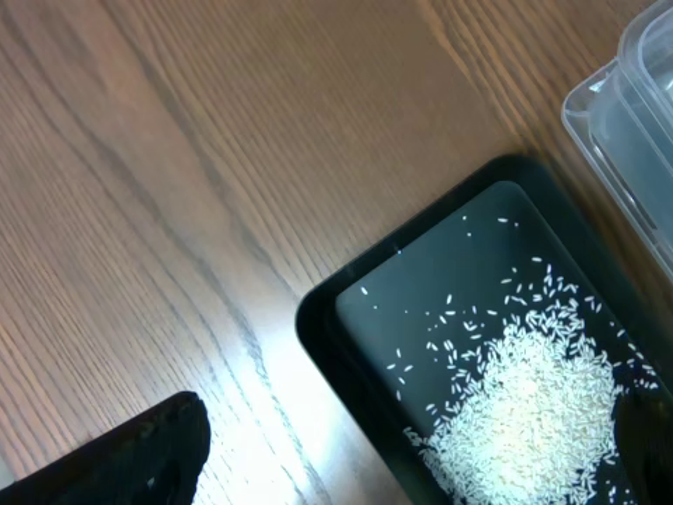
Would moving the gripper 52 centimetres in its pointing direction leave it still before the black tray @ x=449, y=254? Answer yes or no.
No
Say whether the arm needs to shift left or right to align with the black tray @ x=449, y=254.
right
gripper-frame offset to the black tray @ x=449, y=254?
Right 3.0 centimetres, down 7.0 centimetres and forward 21.8 centimetres
